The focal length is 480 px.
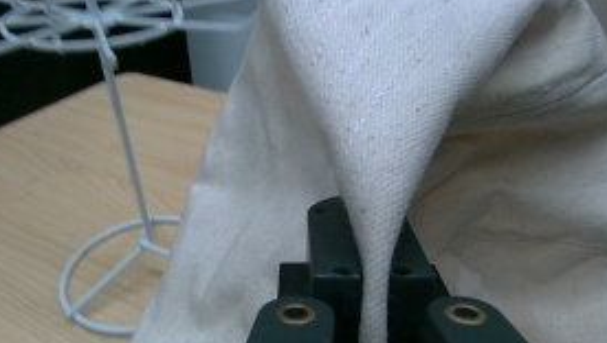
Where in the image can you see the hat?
(458, 130)

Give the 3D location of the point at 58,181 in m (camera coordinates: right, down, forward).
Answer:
(-0.262, 0.011, 0.513)

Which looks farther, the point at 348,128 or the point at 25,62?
the point at 25,62

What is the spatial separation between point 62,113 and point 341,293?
2.208ft

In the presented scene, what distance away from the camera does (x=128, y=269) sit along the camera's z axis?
0.40 metres

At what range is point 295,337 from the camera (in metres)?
0.07

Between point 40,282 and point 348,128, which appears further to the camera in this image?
point 40,282

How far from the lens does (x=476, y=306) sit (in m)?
0.07

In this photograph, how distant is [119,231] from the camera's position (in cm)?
43.5

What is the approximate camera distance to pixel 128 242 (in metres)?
0.42

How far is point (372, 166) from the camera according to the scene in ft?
0.29

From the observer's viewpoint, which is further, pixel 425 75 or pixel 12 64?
pixel 12 64

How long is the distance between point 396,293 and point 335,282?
11 mm

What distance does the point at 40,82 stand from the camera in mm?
1428

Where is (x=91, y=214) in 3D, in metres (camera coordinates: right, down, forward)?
(-0.205, 0.042, 0.463)

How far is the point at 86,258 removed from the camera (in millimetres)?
408

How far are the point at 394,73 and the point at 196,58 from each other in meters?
1.52
